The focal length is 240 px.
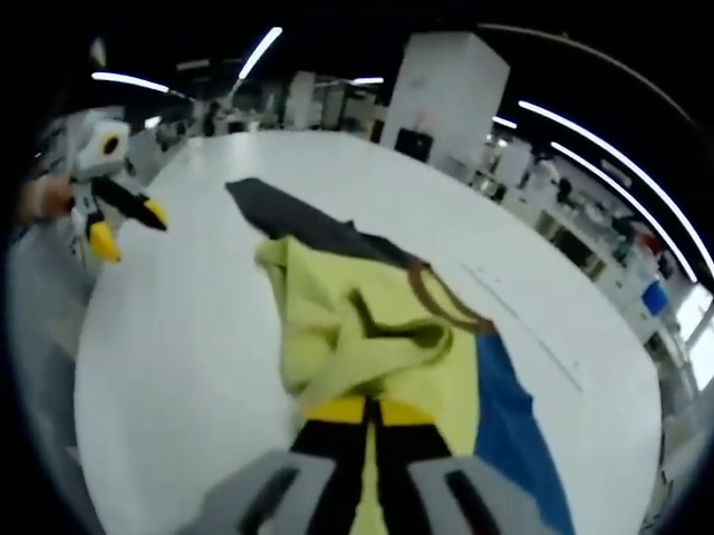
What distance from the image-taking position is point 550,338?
0.280 metres

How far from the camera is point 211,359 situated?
0.162 m

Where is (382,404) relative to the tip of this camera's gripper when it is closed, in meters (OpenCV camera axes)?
(-0.005, 0.000, -0.025)

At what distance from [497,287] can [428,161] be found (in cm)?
259.6

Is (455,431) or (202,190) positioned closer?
(455,431)

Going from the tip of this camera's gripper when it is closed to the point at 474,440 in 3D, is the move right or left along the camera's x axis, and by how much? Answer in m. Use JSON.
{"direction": "right", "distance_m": 0.081}

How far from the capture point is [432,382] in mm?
192

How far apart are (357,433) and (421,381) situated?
123 millimetres

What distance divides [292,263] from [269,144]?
3.151 ft

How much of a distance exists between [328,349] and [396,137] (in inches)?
121.56

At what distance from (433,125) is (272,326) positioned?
9.264 feet

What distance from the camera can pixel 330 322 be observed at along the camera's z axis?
0.194m

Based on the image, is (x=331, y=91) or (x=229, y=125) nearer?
(x=229, y=125)

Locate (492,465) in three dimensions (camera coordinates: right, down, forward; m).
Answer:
(0.107, 0.154, 0.137)

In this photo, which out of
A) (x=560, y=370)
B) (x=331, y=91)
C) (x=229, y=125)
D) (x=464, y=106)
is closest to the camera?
(x=560, y=370)

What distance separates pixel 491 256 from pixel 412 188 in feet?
1.089

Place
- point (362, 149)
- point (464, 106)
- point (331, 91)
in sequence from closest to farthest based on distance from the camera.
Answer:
point (362, 149), point (464, 106), point (331, 91)

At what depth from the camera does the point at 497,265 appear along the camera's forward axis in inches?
15.78

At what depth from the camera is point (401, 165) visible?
2.907ft

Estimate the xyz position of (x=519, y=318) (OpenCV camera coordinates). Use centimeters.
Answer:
(22.7, 4.6, 29.8)

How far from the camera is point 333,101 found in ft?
12.928

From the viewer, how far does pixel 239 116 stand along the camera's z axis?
3401 millimetres

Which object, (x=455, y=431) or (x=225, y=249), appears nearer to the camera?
(x=455, y=431)

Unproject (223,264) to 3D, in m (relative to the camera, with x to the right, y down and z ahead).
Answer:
(-0.178, -0.029, 0.248)

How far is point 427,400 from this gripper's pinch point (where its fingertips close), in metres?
0.076

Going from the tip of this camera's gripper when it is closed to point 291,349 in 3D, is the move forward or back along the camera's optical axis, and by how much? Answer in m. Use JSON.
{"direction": "forward", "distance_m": 0.058}

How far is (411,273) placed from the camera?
0.987 ft
